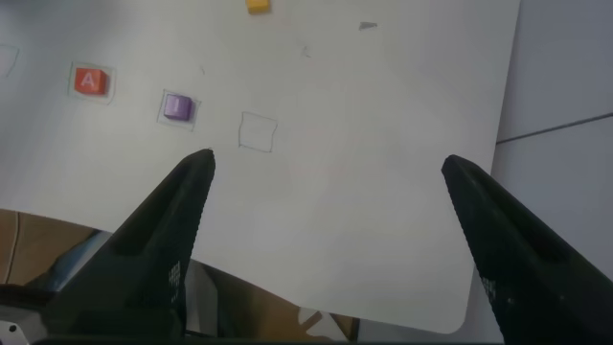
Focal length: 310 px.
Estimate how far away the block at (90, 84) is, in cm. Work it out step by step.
Physical size ≈ 3.2 cm
Edges: (90, 69), (90, 94)
Size in the image = 94 - 69 = 25 px
Depth = focal length × physical size / size in the image = 310 × 3.2 / 25 = 39.7 cm
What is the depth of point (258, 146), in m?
0.437
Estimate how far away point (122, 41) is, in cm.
41.9
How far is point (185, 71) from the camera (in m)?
0.429
